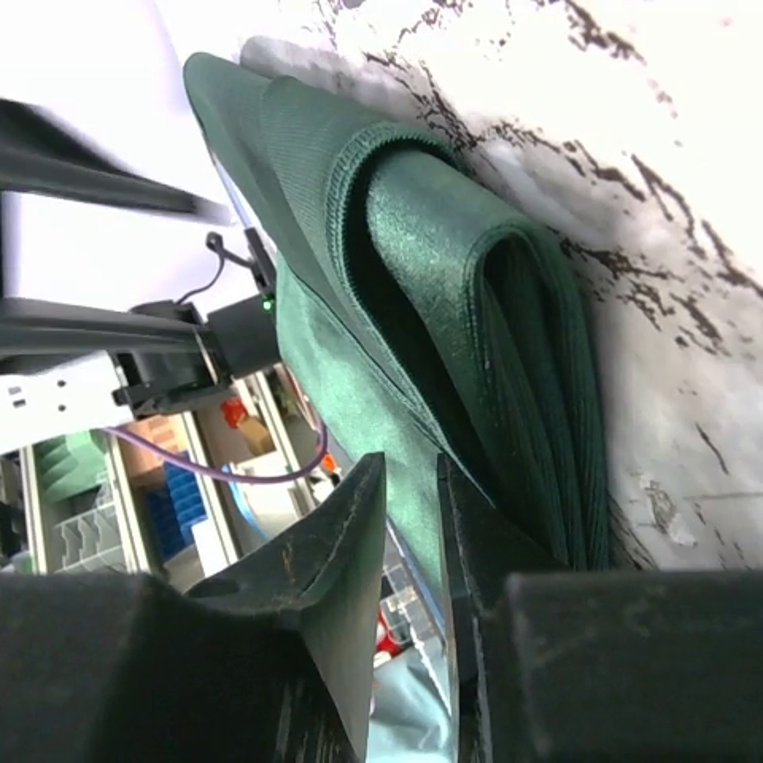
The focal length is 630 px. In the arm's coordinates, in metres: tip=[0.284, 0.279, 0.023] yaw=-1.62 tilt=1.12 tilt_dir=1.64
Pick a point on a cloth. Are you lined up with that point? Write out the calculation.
Cloth: at (434, 333)
Going straight down, the gripper lands at: (426, 460)
Offset right in the image ≈ 0.013 m
Offset up in the image ≈ 0.065 m
Image right, in the arm's axes = (cos(yaw), sin(yaw)) = (cos(-1.62), sin(-1.62)) = (-0.049, -0.999)
Image up, in the arm's axes = (-sin(yaw), cos(yaw)) = (0.999, -0.049)
Move = offset right × image right + offset up × image up = 0.013 × (-0.049, -0.999) + 0.065 × (0.999, -0.049) = (0.064, -0.016) m
Target = tip + move = (0.284, 0.279) + (0.064, -0.016) = (0.348, 0.263) m
Length of the move = √(0.064² + (-0.016)²) = 0.066 m
Lined up (within 0.02 m)? 0.066 ≥ 0.02, so no
